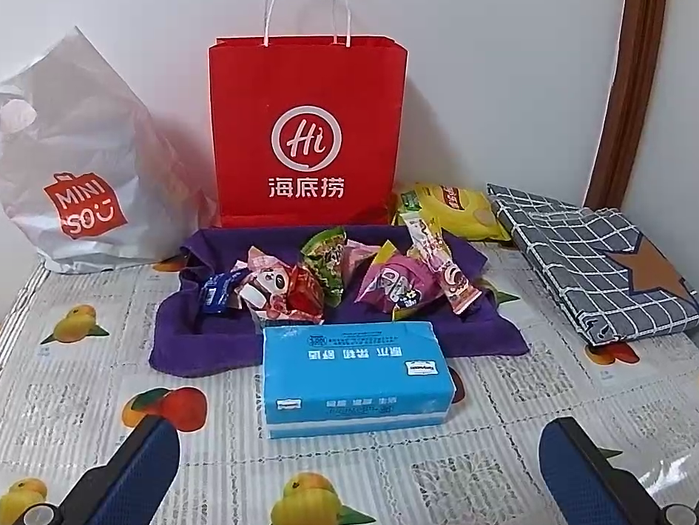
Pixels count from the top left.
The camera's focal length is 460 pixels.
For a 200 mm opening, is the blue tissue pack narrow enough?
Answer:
Yes
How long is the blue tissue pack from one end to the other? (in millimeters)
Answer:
Physically, the blue tissue pack is about 151 mm in length.
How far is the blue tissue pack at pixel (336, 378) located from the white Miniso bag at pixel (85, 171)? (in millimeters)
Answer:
As the crow flies, the blue tissue pack at pixel (336, 378) to the white Miniso bag at pixel (85, 171) is 363 mm.
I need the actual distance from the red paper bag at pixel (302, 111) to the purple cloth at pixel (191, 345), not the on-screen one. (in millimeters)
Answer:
As the crow flies, the red paper bag at pixel (302, 111) to the purple cloth at pixel (191, 345) is 292 mm.
